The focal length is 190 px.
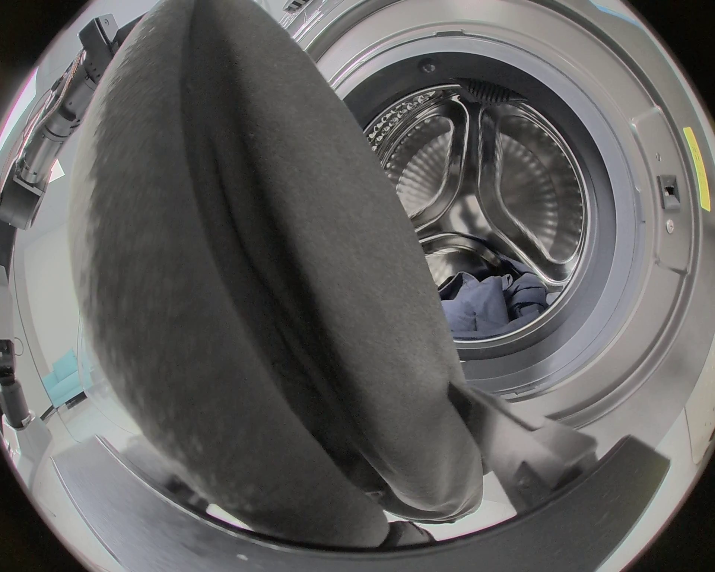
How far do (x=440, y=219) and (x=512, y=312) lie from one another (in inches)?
9.00

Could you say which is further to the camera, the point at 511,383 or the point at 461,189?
the point at 461,189

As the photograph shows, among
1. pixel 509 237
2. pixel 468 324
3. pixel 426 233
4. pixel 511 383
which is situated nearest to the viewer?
pixel 511 383

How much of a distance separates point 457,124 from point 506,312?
1.207 ft

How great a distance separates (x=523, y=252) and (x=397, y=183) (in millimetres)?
310

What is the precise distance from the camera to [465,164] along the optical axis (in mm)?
305

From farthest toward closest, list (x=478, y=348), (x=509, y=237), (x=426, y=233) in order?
(x=426, y=233) > (x=509, y=237) > (x=478, y=348)

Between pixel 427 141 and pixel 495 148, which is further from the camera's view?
pixel 427 141

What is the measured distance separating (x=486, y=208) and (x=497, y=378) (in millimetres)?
303

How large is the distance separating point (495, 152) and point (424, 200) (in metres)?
0.177

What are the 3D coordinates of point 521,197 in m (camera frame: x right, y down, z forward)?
(0.308, -0.165, 0.276)

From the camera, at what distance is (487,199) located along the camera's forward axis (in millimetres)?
300

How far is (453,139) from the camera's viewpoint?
30.7 cm

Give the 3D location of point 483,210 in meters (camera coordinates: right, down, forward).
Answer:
(0.237, -0.142, 0.310)

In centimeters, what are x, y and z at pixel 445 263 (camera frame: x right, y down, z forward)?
(20.5, -5.2, 42.8)

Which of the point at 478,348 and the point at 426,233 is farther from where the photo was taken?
the point at 426,233

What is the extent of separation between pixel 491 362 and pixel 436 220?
0.999 ft

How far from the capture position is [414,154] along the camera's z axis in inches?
14.57

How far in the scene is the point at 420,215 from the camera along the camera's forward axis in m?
0.406

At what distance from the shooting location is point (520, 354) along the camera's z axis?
149 millimetres

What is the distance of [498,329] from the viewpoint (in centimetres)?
20.4

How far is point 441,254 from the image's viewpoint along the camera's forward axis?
1.388 feet

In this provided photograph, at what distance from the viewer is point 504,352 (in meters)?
0.174
